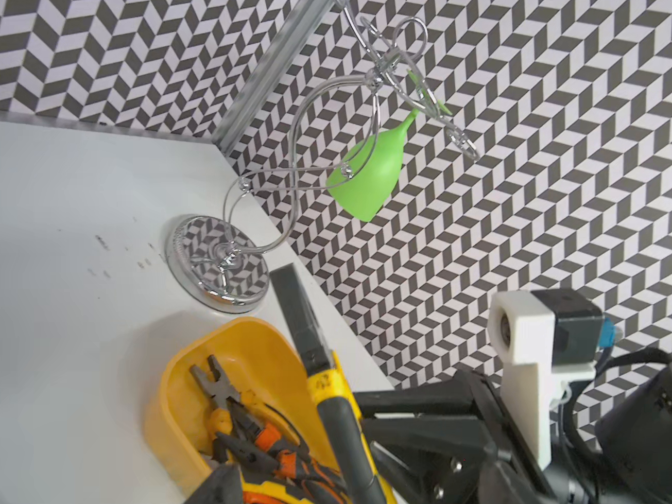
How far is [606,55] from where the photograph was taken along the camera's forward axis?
0.464 meters

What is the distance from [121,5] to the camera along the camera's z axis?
1.351 ft

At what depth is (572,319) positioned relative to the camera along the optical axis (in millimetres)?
165

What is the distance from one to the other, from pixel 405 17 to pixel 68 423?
24.81 inches

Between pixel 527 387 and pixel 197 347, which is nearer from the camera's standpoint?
pixel 527 387

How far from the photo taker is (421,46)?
21.40 inches

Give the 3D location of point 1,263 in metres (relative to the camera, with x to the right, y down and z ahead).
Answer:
(-0.301, 0.011, 0.319)

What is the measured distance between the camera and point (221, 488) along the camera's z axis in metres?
0.081

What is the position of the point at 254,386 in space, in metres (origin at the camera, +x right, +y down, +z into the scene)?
(-0.101, 0.159, 0.422)

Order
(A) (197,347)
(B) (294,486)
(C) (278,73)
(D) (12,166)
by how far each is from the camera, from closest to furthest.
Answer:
(B) (294,486), (A) (197,347), (D) (12,166), (C) (278,73)

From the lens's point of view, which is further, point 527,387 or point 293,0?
point 293,0

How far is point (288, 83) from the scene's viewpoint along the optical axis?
25.74 inches

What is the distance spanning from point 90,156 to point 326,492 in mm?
482

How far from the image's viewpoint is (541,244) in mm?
539

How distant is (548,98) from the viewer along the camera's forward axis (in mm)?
499

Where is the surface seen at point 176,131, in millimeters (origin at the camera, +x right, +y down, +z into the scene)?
(-274, -192, 620)

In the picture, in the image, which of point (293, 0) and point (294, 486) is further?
point (293, 0)

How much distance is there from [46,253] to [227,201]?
30.9 cm

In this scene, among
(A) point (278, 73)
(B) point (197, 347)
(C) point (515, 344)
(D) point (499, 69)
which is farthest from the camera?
(A) point (278, 73)

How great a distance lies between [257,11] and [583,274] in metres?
0.622

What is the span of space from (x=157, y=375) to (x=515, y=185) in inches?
21.33

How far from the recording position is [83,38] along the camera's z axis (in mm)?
410

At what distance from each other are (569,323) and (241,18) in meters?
0.574
